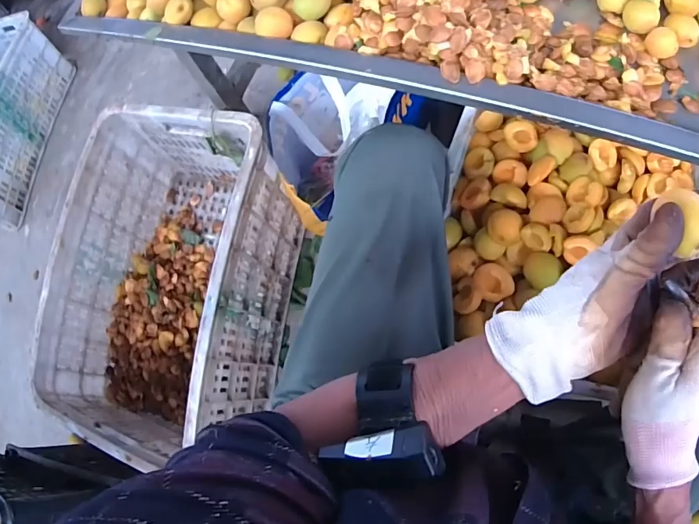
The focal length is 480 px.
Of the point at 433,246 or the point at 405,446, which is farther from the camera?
the point at 433,246

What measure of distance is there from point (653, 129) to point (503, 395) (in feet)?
0.940

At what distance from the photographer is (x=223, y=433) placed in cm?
26.6

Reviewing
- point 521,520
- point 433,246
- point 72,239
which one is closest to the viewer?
point 521,520

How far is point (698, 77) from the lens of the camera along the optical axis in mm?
421

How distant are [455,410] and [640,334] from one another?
134mm

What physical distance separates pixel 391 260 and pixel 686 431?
0.275 metres

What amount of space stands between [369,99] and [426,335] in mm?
526

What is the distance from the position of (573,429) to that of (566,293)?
0.955 feet

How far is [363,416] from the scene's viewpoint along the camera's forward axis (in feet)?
0.955

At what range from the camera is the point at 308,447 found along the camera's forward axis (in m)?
0.289

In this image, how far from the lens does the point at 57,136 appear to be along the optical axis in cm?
119.6

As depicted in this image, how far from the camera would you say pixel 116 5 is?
1.970 feet

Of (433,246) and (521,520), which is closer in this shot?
(521,520)

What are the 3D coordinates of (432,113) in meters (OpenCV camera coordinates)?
(0.141, -0.260, 0.803)

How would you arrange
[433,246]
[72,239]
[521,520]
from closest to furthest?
1. [521,520]
2. [433,246]
3. [72,239]

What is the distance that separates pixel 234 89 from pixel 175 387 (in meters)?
0.576

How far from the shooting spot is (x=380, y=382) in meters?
0.294

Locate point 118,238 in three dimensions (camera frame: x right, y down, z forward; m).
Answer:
(-0.461, -0.028, 0.864)

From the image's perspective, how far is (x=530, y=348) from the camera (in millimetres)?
263

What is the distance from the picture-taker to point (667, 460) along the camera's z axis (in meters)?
0.230

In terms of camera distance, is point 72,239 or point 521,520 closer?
point 521,520

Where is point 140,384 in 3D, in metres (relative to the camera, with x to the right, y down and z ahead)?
(-0.419, 0.243, 0.856)
